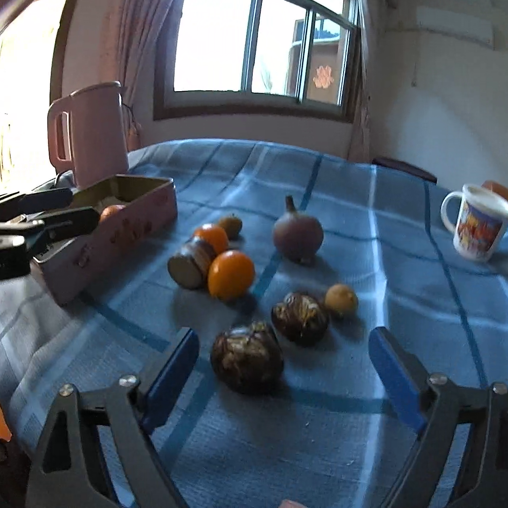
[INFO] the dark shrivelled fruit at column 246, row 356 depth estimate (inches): 4.7
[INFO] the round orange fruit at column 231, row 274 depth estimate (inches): 6.8
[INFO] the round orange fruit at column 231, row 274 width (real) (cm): 3.4
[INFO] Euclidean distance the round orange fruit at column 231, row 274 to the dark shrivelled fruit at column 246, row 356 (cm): 7.0
